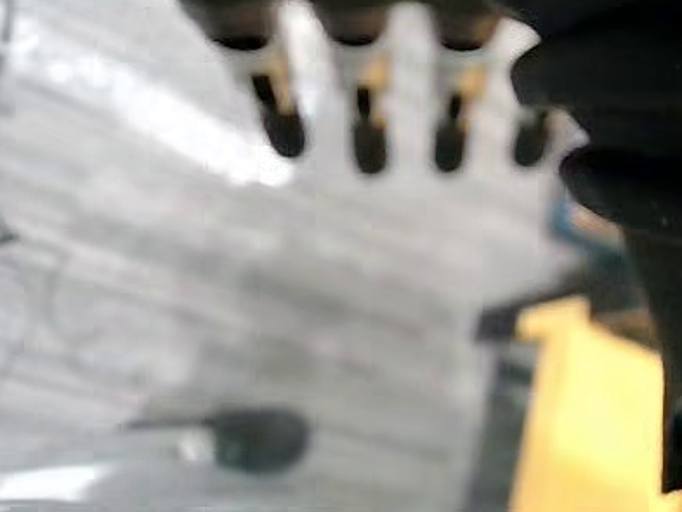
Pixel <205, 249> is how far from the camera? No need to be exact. Roughly 574 millimetres.
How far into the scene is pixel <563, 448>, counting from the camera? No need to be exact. Around 426 millimetres.
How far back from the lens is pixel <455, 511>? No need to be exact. Somewhere near 590 millimetres.
